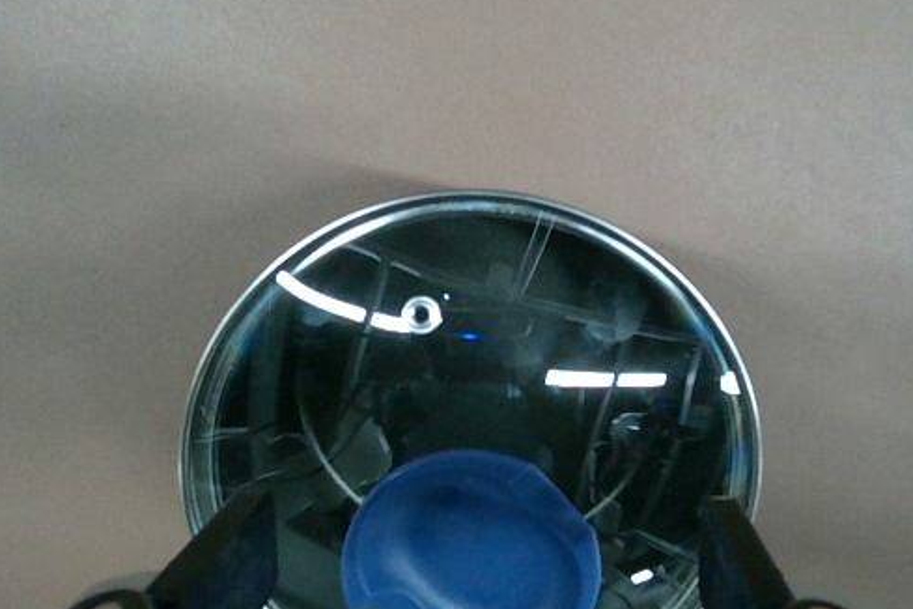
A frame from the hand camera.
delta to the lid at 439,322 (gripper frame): 20 mm to the left, 37 mm up, 75 mm forward
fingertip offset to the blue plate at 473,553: 4 mm to the left, 6 mm down, 4 mm forward
